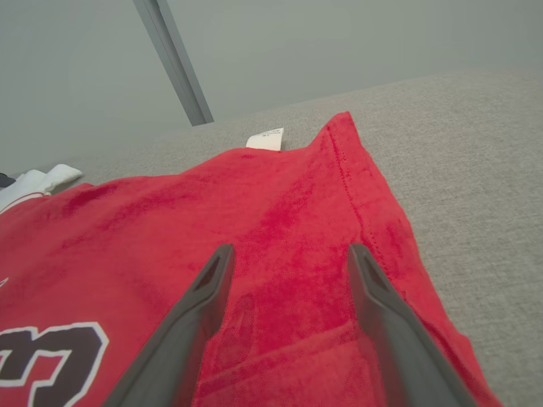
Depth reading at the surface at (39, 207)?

20.9 cm

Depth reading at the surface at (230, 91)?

59.5 cm

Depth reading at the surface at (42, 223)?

19.8 cm

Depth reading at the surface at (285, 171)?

19.1 cm

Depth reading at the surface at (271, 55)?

54.4 cm

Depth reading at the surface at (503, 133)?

18.2 cm

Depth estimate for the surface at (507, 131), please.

18.3 cm

